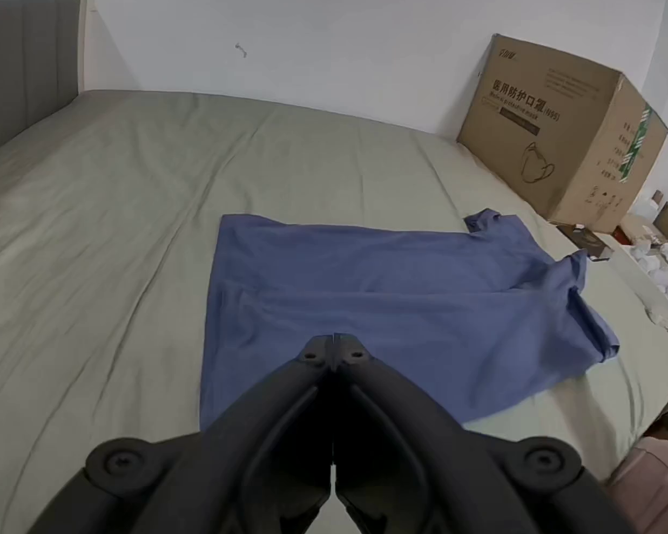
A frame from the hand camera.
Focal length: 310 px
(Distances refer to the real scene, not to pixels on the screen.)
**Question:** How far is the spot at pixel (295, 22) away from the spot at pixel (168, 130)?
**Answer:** 57.5 centimetres.

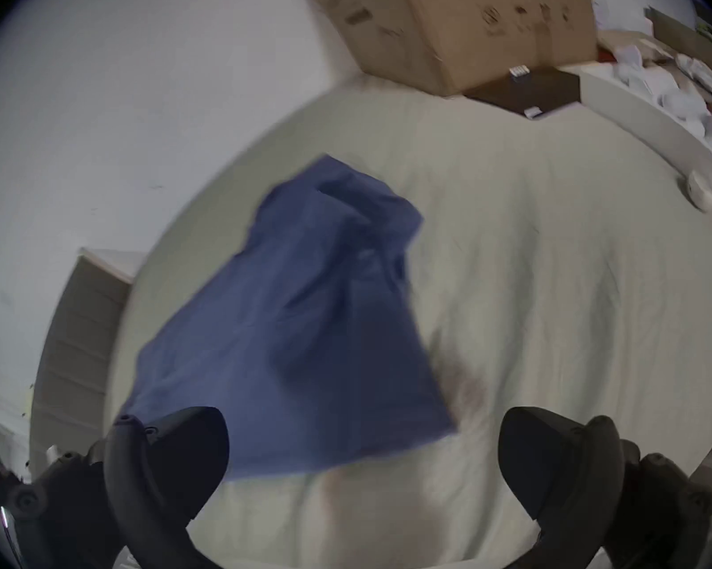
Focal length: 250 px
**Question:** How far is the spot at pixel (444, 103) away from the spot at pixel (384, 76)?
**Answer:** 20.4 centimetres.

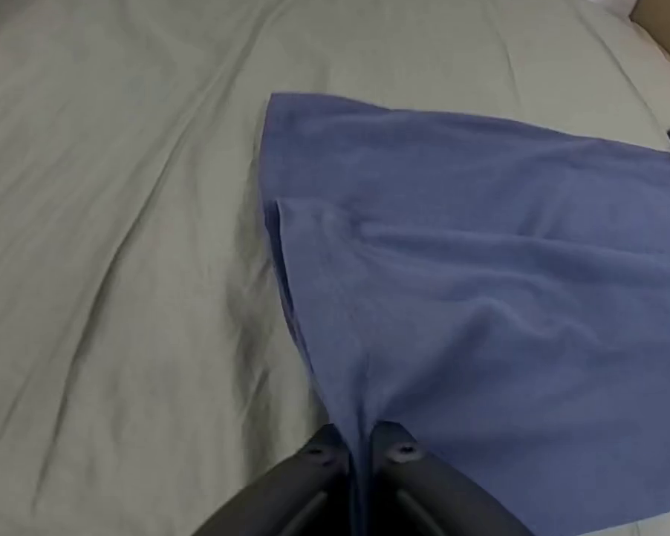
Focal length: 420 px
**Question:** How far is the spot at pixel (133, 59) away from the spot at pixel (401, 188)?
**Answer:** 33.1 centimetres.

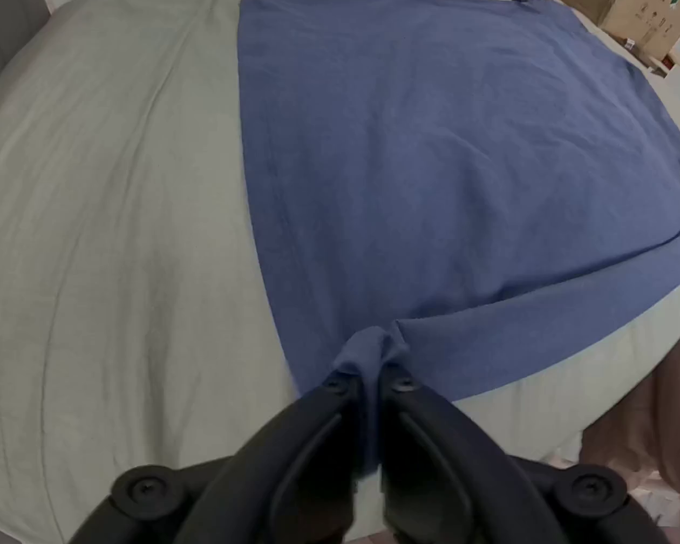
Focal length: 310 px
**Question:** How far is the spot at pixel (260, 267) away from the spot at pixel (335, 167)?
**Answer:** 7.5 centimetres.

